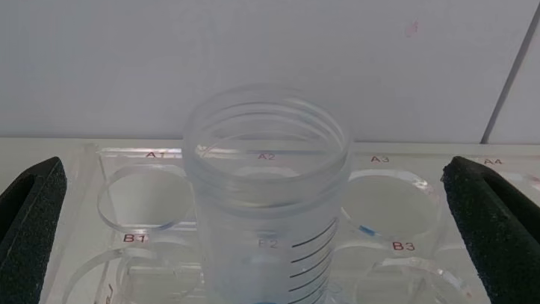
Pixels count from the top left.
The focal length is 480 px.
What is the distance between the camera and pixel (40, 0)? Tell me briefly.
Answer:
Pixel (40, 0) sits 22.3 cm from the camera.
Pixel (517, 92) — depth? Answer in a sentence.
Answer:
Relative to the camera, pixel (517, 92) sits at a depth of 26.3 cm.
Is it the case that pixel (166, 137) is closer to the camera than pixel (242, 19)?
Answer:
no
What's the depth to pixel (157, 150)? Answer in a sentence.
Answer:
The distance between the camera and pixel (157, 150) comes out to 26.7 cm.
